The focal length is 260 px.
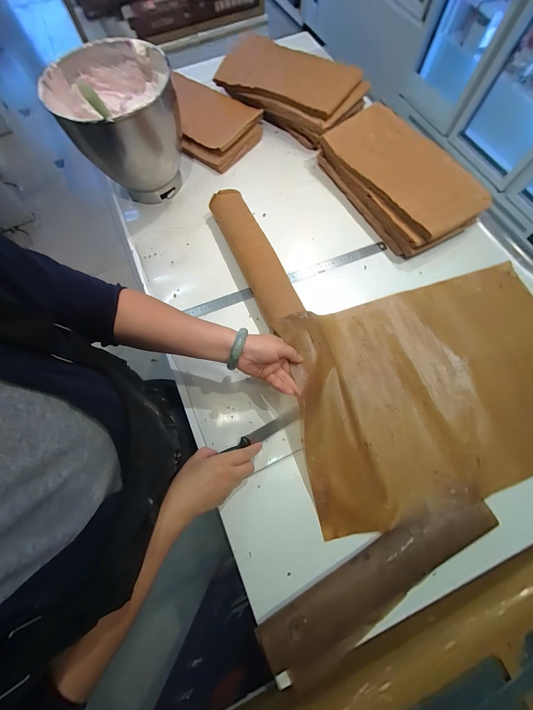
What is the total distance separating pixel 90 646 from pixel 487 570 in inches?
22.40

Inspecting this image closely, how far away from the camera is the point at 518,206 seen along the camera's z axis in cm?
167.5

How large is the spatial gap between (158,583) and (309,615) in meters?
1.163

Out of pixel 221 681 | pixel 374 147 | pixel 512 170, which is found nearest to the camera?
pixel 221 681

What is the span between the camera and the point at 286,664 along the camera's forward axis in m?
0.368

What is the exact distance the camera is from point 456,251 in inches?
24.96

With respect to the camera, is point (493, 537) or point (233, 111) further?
point (233, 111)

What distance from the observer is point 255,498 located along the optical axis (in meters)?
0.458

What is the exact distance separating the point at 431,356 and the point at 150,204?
76.5cm

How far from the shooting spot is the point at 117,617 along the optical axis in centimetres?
29.7

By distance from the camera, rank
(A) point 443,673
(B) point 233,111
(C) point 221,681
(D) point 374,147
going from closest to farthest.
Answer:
(A) point 443,673 < (C) point 221,681 < (D) point 374,147 < (B) point 233,111

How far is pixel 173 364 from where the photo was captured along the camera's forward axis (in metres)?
0.526

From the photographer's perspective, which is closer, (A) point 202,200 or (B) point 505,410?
(B) point 505,410

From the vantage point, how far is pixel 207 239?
0.634m

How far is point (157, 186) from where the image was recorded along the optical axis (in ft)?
2.052

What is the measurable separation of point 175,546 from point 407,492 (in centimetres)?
127.9

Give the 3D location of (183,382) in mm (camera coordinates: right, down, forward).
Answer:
(-168, 56, 521)

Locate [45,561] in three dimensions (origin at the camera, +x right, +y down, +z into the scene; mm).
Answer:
(-159, 149, 185)

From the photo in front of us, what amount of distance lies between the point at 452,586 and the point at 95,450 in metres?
0.569

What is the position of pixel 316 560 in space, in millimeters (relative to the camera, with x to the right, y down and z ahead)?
(81, 334, 417)

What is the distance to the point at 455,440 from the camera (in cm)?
45.6

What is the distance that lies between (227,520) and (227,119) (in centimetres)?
99.7

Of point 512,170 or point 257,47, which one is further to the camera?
point 512,170
